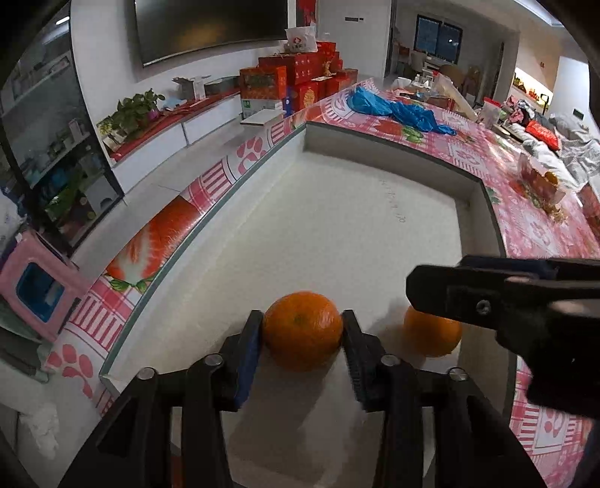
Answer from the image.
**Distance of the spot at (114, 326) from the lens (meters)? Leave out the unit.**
0.117

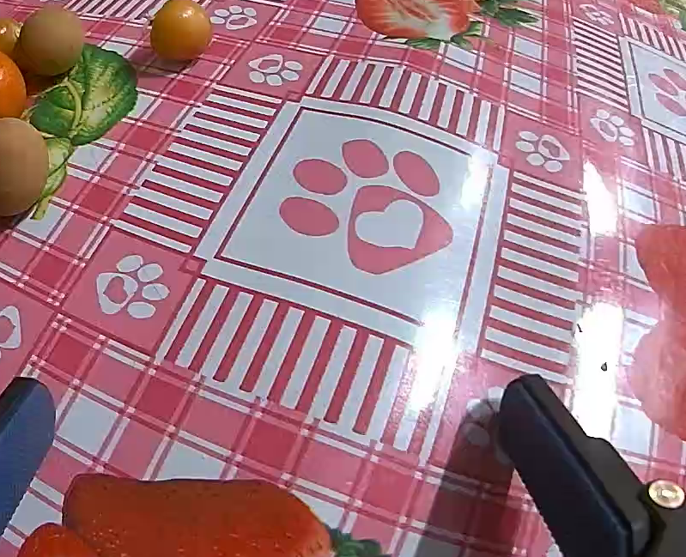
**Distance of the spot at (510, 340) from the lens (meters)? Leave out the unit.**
0.130

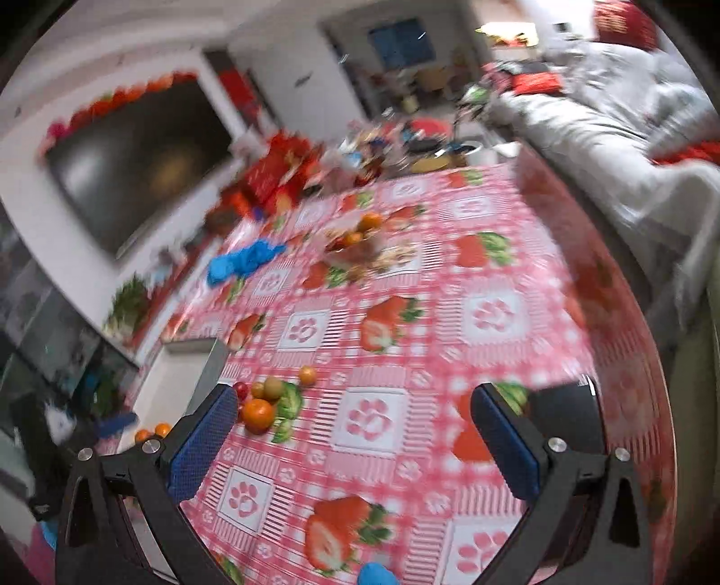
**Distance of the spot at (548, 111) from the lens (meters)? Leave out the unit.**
0.959

